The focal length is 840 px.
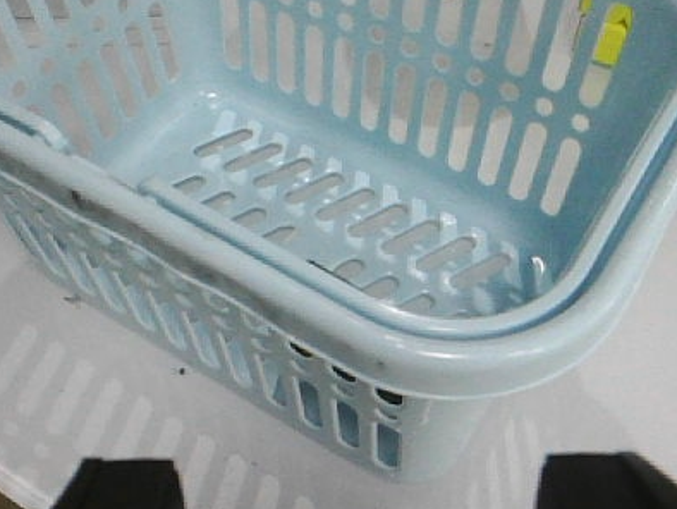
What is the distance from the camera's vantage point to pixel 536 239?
0.463 meters

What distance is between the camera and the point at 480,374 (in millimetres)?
227

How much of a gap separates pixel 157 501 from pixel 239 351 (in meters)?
0.274

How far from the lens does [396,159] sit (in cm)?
49.2

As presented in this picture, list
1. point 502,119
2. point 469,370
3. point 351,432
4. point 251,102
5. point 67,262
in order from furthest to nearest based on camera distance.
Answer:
1. point 251,102
2. point 502,119
3. point 67,262
4. point 351,432
5. point 469,370

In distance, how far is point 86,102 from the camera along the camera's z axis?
1.492 ft

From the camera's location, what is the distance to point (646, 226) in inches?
9.89

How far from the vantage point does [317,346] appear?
24.2 centimetres

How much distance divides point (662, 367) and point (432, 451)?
0.516 ft

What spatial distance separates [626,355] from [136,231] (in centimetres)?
28.4

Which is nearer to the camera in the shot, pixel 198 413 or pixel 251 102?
pixel 198 413

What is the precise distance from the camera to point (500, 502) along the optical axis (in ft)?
1.285

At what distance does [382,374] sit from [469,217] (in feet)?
0.850

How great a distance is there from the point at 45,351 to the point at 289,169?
6.72 inches

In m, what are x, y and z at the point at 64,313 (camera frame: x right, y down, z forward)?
(-0.145, 0.032, 0.449)

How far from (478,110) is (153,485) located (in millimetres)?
361

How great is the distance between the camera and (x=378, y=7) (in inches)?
17.04

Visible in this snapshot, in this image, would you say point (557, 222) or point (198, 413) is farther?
point (557, 222)

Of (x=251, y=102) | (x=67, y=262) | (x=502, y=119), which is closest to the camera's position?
(x=67, y=262)

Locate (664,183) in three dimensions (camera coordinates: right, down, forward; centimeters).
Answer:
(10.0, -2.2, 26.1)

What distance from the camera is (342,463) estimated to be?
40.1 centimetres

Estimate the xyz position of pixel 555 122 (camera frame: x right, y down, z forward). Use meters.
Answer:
(0.104, -0.063, 0.410)
